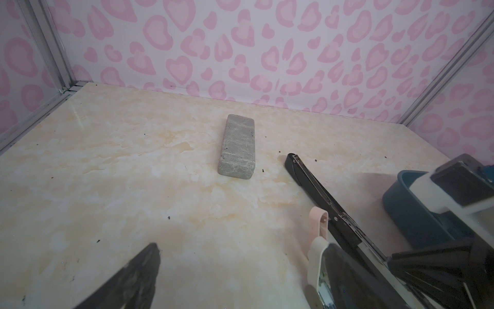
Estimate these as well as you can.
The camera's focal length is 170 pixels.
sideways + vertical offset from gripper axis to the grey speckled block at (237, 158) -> Move the gripper 0.2 centimetres left and 5.9 centimetres down.
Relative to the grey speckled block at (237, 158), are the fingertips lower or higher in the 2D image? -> In the 2D image, the fingertips appear lower than the grey speckled block at (237, 158).
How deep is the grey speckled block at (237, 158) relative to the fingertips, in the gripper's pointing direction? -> 21.6 centimetres or so.
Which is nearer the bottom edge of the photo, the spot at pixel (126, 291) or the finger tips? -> The spot at pixel (126, 291) is closer to the bottom edge than the finger tips.
